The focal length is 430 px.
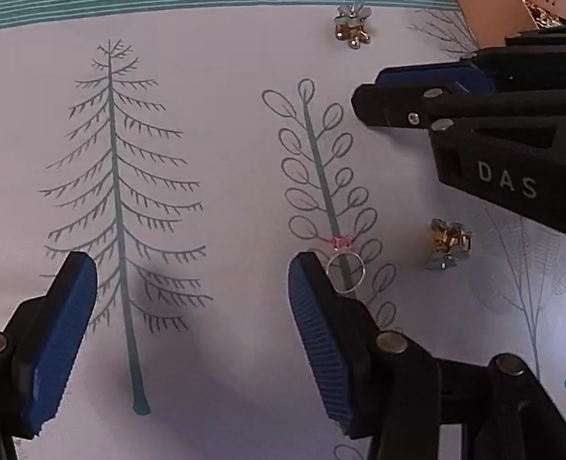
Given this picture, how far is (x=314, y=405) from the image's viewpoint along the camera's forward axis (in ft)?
0.491

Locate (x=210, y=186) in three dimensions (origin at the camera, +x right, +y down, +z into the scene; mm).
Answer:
(-28, -17, 163)

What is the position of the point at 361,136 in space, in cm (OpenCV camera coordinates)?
(3.6, -4.0, 18.4)

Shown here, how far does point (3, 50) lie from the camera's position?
15.7 cm

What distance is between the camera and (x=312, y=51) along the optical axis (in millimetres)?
192

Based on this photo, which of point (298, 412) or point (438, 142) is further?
point (298, 412)

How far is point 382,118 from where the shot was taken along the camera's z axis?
0.169 metres

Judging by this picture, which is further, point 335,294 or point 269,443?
point 269,443

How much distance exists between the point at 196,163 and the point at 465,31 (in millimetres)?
184

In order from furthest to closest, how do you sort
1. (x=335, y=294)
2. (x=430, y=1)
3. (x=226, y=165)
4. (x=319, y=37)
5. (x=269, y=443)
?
(x=430, y=1)
(x=319, y=37)
(x=226, y=165)
(x=269, y=443)
(x=335, y=294)

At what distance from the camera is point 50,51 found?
16.2 centimetres

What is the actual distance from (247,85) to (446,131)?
0.098 metres

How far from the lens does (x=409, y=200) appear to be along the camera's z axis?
0.181 m

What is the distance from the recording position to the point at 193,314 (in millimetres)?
148

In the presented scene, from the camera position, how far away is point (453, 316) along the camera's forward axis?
171mm

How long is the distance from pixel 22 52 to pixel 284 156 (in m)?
0.132

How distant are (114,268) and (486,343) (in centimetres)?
15.9

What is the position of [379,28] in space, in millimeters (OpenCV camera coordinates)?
(56, -104, 207)

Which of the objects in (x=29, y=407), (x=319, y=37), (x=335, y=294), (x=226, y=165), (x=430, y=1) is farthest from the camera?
(x=430, y=1)

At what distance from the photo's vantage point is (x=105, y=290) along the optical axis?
142mm

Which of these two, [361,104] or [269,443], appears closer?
[269,443]

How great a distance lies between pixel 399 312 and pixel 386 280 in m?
0.014

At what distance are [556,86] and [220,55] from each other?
149 millimetres
